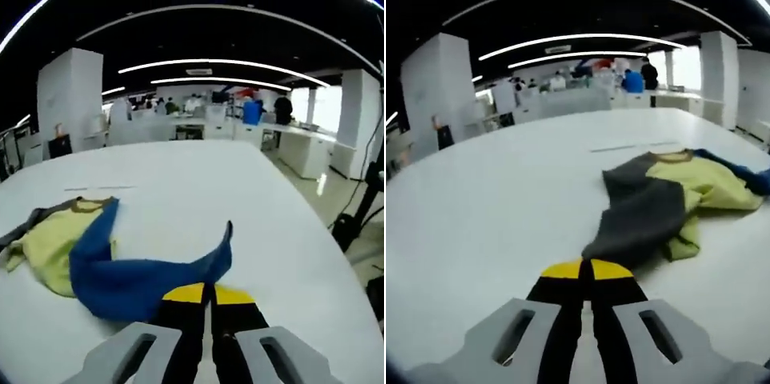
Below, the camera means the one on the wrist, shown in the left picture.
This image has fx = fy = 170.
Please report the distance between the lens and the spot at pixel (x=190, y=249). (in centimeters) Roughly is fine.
Looks like 25cm.
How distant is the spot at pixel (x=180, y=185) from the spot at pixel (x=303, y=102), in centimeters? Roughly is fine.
About 564cm, straight-line.
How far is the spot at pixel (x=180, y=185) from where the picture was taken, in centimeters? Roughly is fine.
Somewhere near 43cm.
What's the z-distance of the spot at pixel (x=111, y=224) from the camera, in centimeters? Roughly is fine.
Roughly 30cm.
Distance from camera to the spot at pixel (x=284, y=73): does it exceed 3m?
yes
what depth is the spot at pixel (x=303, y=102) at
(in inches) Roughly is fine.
Approximately 154in.
